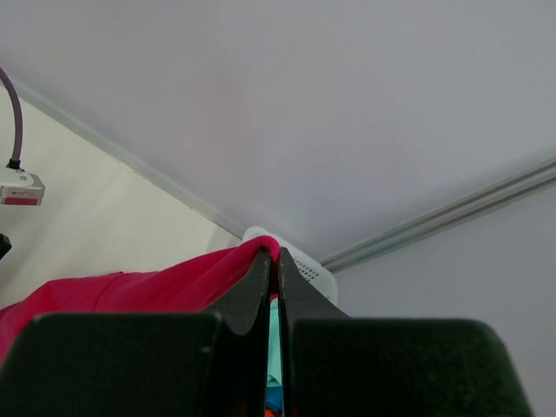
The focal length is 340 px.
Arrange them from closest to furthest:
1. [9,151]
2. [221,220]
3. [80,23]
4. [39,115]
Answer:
[80,23] < [9,151] < [39,115] < [221,220]

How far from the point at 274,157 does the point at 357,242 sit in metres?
0.284

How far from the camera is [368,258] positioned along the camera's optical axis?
0.746 meters

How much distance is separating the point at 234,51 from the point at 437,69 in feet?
0.921

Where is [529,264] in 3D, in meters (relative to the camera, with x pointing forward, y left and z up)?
(0.485, -0.361, -0.081)

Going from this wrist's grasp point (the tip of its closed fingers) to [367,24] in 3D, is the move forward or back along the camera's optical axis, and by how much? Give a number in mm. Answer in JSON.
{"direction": "forward", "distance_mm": 280}

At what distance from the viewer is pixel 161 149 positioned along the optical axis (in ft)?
2.171

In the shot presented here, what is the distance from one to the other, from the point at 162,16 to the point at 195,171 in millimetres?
292

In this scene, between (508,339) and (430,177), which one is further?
(430,177)

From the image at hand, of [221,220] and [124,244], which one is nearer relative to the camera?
[124,244]

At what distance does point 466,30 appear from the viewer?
0.412 meters

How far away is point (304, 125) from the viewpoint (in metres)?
0.558

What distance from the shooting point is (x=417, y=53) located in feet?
1.453

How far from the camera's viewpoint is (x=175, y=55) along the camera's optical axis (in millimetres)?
511

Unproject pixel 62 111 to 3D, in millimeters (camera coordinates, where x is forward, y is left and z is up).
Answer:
(629, 406, 180)

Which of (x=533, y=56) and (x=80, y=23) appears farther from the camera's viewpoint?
(x=80, y=23)

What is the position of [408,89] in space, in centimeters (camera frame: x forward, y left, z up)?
(48.0, -18.4, 16.8)

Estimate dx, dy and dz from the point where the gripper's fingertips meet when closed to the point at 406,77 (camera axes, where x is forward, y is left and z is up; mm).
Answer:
(319, -179, 199)

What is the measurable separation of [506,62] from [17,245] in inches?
28.51

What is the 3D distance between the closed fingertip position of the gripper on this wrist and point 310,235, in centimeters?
63.2

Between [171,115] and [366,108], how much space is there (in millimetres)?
332

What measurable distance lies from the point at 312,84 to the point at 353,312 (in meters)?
0.455

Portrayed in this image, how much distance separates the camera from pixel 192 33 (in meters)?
0.481

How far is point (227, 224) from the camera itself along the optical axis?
77.0cm

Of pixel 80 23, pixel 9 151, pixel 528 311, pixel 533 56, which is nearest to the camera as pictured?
pixel 533 56

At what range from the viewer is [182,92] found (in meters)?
0.556

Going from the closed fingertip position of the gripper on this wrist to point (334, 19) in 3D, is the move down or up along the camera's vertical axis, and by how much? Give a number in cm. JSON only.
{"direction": "up", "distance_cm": 26.0}
